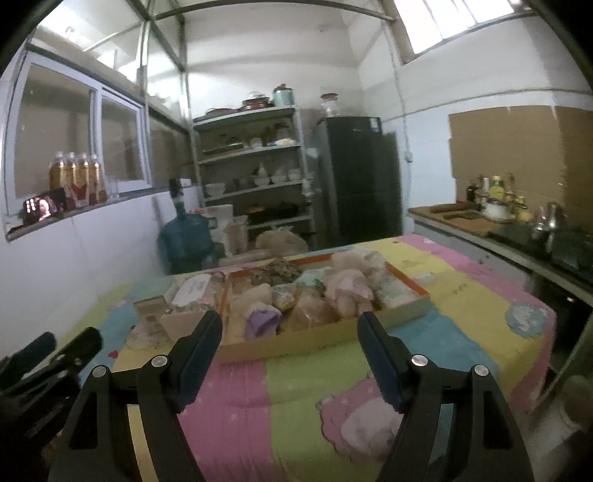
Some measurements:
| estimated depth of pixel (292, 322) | 29.2cm. |
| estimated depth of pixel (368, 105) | 213.2cm. |
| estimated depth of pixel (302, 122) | 217.5cm. |
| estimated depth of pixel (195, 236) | 107.7cm. |
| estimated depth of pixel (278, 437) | 15.9cm. |
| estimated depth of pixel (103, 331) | 34.0cm. |
